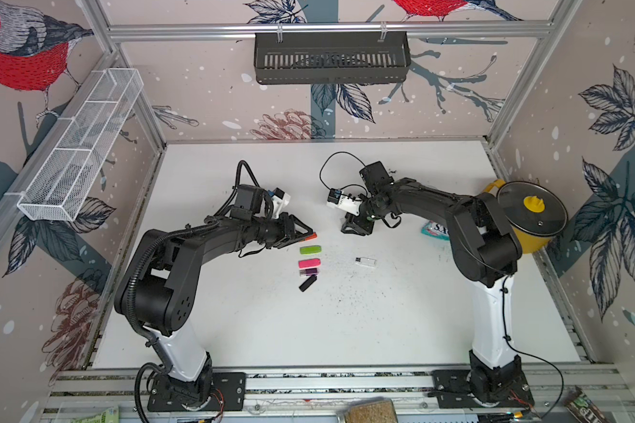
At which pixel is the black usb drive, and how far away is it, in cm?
(306, 284), 90.0 cm
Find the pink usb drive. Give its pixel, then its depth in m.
(302, 263), 0.939 m
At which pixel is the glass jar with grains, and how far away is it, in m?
(368, 418), 0.676 m
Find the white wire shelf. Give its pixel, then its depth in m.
(54, 198), 0.700 m
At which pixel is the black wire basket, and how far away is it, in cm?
(280, 57), 96.0 cm
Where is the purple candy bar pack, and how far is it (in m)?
(578, 402), 0.719 m
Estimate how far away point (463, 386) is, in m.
0.745
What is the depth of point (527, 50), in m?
1.012
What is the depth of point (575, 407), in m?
0.713
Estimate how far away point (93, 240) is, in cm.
90.5
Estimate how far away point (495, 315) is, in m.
0.601
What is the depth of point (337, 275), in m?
0.919
